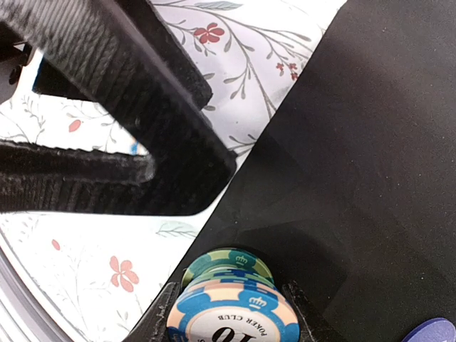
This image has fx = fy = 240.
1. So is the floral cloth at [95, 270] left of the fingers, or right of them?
From what I can see, left.
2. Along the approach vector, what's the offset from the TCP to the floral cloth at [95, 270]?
The floral cloth at [95, 270] is 12 mm ahead.
